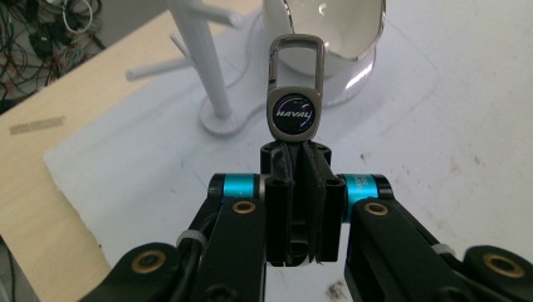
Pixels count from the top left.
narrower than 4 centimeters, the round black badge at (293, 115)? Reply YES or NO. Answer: YES
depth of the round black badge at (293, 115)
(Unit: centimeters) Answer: 12.3 centimeters
